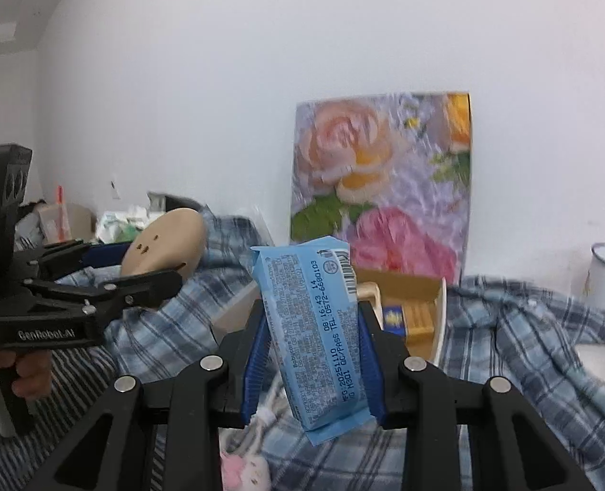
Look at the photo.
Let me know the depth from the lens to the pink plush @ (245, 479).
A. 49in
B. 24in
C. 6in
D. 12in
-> C
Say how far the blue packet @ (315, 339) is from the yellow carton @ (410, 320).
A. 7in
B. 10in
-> B
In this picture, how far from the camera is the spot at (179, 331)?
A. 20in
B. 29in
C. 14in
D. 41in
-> C
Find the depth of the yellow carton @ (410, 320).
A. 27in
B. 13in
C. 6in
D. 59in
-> B
